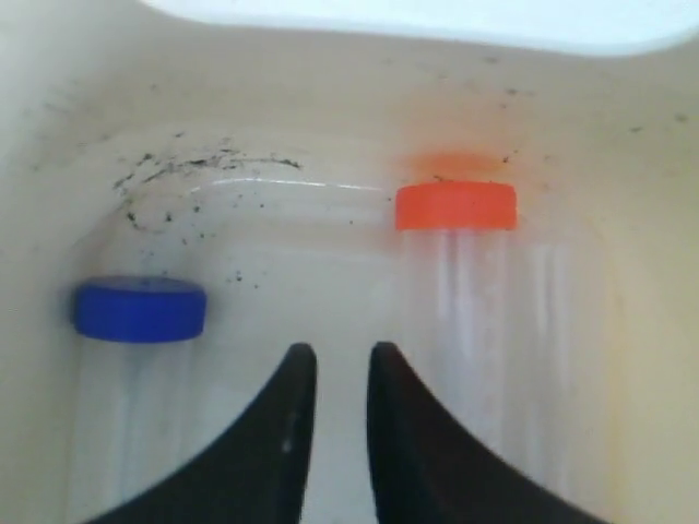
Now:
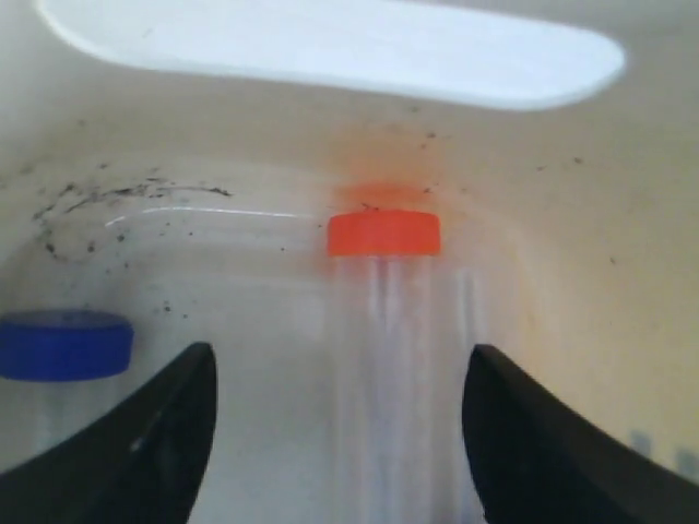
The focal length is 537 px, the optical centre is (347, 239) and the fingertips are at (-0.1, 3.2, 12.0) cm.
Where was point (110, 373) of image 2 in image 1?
[185, 338]
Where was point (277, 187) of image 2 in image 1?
[349, 158]
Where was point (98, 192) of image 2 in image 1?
[174, 163]
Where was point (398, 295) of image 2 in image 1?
[469, 271]
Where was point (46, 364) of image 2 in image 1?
[130, 324]
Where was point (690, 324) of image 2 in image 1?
out of view
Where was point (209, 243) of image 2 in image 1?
[279, 215]
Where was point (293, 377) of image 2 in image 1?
[360, 351]
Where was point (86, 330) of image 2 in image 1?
[162, 295]
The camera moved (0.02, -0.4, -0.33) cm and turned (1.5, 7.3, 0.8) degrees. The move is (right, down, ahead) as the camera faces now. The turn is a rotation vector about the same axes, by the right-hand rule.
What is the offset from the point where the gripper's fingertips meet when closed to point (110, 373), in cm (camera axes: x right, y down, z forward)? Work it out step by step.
Same point in image 1: (185, 338)
Lens distortion: small
Corrected for the turn = (185, 338) rotated by (-1.5, -7.3, -0.8) degrees = (107, 361)
Shift in y = 361 − 373 = -12 px
Pixels from centre = 361 − 239 = 122 px
Depth = (focal length × move down − pixels from centre × move ahead) / shift = (537 × (-0.4) − 122 × (-0.33)) / (-12) = (-214.8 − (-40.26)) / (-12) = -174.54 / (-12) = 14.5 cm
Right of the camera = (x − centre x) × depth / focal length = (110 − 347) × 14.5 / 537 = -6.4 cm
Down from the camera = (y − centre y) × depth / focal length = (373 − 239) × 14.5 / 537 = 3.6 cm
Offset = (right, down, depth) − fingertips = (-6.4, 3.6, 14.5) − (-0.1, 3.2, 12.0) = (-6.3, 0.4, 2.5) cm
Between the fingers? no
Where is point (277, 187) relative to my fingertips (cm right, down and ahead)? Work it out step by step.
Same point in image 1: (349, 158)
Lens distortion: small
Corrected for the turn = (349, 158) rotated by (-1.5, -7.3, -0.8) degrees = (279, 172)
Shift in y = 172 − 187 = -15 px
Pixels from centre = 172 − 239 = -67 px
Depth = (focal length × move down − pixels from centre × move ahead) / shift = (537 × (-0.4) − (-67) × (-0.33)) / (-15) = (-214.8 − 22.11) / (-15) = -236.91 / (-15) = 15.8 cm
Right of the camera = (x − centre x) × depth / focal length = (277 − 347) × 15.8 / 537 = -2.1 cm
Down from the camera = (y − centre y) × depth / focal length = (187 − 239) × 15.8 / 537 = -1.5 cm
Offset = (right, down, depth) − fingertips = (-2.1, -1.5, 15.8) − (-0.1, 3.2, 12.0) = (-2.0, -4.7, 3.8) cm
Between the fingers? no
